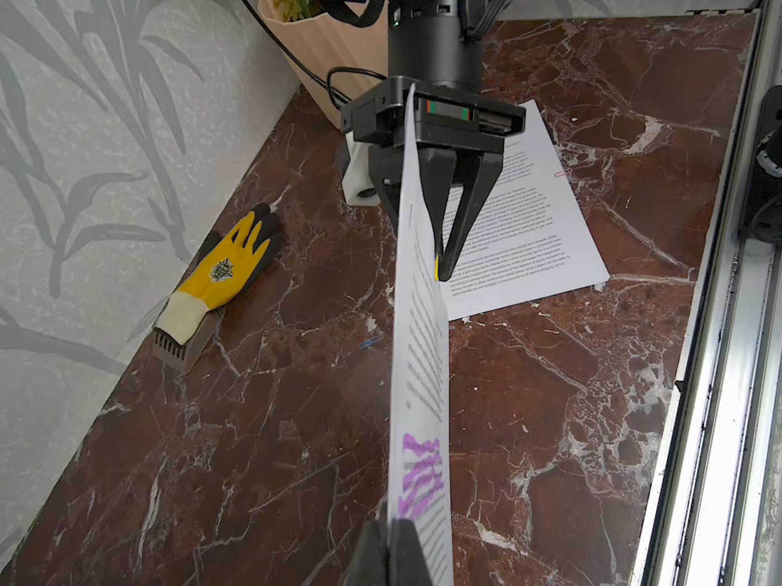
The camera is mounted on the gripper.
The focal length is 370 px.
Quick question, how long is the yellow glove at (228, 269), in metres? 0.23
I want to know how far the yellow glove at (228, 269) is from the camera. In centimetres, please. 58
